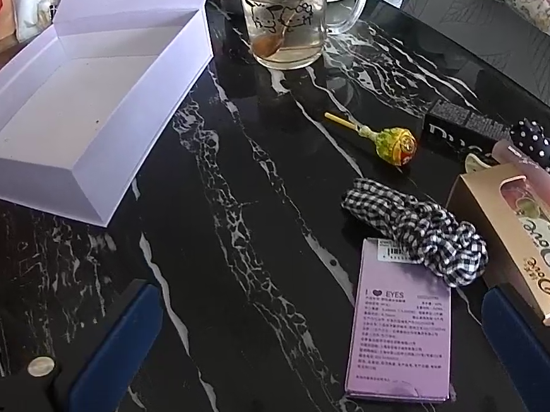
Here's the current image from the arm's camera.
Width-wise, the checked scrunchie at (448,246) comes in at 1 in.
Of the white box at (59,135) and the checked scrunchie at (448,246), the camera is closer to the checked scrunchie.
